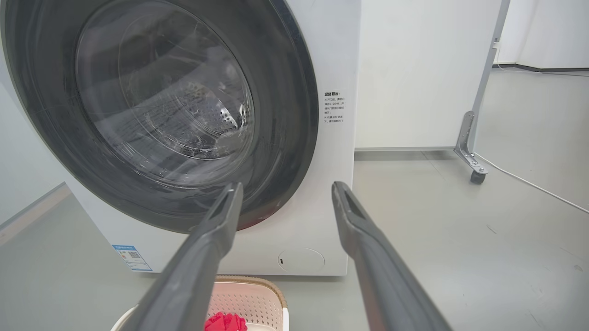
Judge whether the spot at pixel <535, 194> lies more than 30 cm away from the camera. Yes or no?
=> yes
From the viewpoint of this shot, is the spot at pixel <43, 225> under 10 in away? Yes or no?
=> no
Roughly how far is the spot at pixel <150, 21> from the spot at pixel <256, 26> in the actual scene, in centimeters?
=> 16.7 cm
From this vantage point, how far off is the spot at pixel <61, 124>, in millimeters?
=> 371 mm
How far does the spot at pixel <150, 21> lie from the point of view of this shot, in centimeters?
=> 31.1 cm
